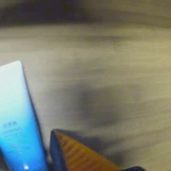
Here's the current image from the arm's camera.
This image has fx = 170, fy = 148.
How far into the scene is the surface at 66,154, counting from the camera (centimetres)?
Somewhere near 10.8 cm.
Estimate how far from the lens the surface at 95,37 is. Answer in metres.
Maybe 0.164 m.
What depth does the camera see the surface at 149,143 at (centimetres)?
Close to 16.1 cm.
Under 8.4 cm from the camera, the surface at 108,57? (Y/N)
N
